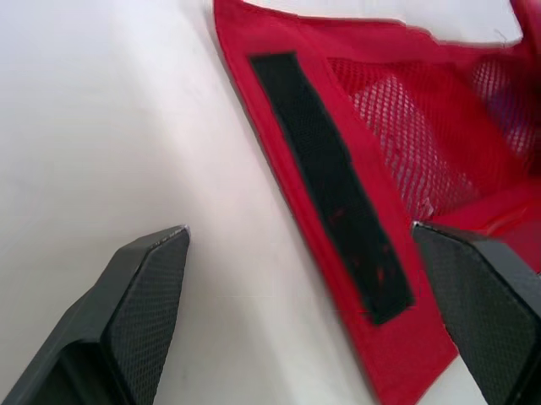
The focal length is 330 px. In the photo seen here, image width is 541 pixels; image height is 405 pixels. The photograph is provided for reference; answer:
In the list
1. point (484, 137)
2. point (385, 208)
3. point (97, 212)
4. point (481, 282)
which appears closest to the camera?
point (481, 282)

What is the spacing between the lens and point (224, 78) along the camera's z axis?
12.6 centimetres

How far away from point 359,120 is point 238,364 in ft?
0.355

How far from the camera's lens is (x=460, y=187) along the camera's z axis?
167 mm

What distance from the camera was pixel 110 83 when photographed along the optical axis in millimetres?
105

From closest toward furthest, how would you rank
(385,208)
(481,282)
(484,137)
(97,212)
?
1. (481,282)
2. (97,212)
3. (385,208)
4. (484,137)

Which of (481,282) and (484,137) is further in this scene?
(484,137)

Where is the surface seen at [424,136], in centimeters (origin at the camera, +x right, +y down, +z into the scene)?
(7.8, -3.5, 16.6)

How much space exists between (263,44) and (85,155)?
0.281 feet

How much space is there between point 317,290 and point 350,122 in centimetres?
7.1

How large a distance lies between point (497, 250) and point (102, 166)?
0.104 meters

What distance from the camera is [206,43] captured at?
126mm

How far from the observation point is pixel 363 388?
0.107 meters

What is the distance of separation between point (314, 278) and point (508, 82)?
0.660ft

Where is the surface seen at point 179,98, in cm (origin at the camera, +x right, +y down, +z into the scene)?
(-3.2, -3.7, 11.4)

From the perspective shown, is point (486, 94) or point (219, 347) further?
point (486, 94)

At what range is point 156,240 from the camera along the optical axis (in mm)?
81

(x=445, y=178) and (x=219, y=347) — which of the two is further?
(x=445, y=178)

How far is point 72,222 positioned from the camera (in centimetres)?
8.8

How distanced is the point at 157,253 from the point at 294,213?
55 mm

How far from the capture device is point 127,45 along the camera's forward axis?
112 millimetres

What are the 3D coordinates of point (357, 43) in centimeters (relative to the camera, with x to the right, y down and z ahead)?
(4.5, -8.7, 17.4)

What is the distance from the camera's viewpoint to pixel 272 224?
4.39 inches
